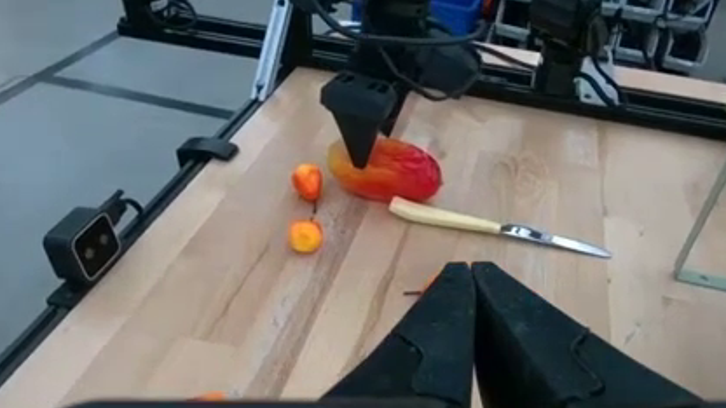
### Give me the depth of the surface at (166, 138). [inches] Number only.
84.1

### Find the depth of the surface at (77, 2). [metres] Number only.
3.101

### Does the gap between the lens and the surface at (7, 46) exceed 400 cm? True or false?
False

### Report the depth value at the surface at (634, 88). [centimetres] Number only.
75.1

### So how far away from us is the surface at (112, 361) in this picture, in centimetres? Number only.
42.6

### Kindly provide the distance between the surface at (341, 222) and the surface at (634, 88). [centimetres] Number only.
48.0

